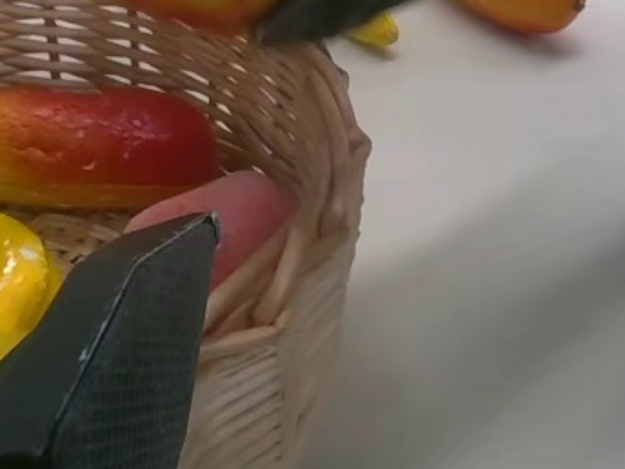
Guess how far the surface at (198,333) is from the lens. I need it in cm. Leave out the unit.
9.7
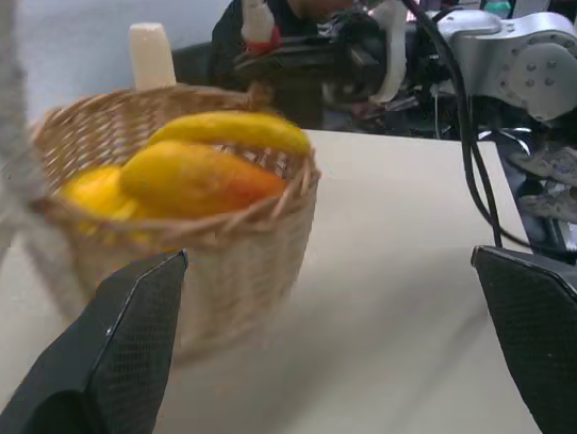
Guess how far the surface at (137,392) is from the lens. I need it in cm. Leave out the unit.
6.9
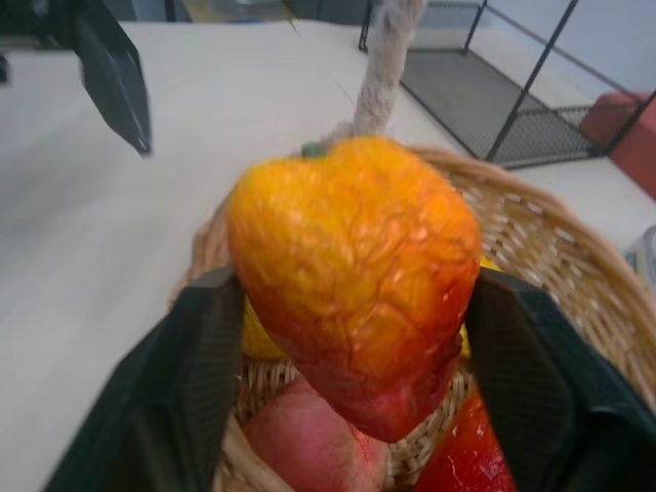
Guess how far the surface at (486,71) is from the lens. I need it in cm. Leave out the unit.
59.5
